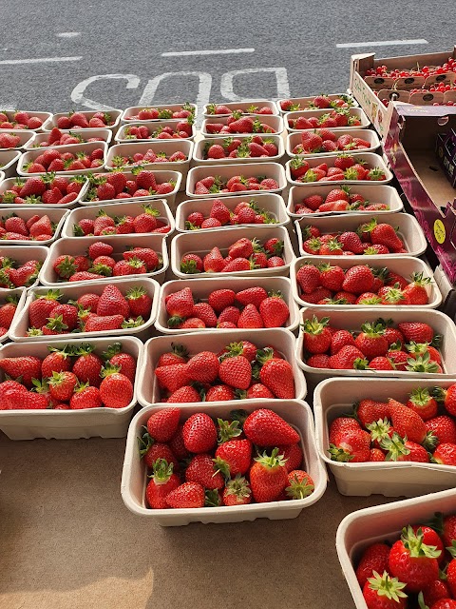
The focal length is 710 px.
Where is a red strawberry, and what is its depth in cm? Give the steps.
Location: (199, 433)
Edge pixels: (199, 413), (199, 452)
Size in the image = 452 − 413 = 39 px
True size ≈ 3.7 cm
Depth = focal length × true size ÷ size in the image = 710 × 3.7 ÷ 39 = 67.4 cm
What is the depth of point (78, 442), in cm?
78.2
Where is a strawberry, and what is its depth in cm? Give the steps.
Location: (413, 560)
Edge pixels: (405, 528), (422, 588)
Size in the image = √((422 − 405)² + (588 − 528)²) = 62 px
True size ≈ 5.0 cm
Depth = focal length × true size ÷ size in the image = 710 × 5.0 ÷ 62 = 57.3 cm
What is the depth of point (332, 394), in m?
0.73
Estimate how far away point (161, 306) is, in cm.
84.0
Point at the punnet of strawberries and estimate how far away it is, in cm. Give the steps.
Location: (221, 461)
Edge pixels: (140, 455), (301, 462)
Size in the image = √((301 − 140)² + (462 − 455)²) = 161 px
True size ≈ 15.3 cm
Depth = focal length × true size ÷ size in the image = 710 × 15.3 ÷ 161 = 67.5 cm
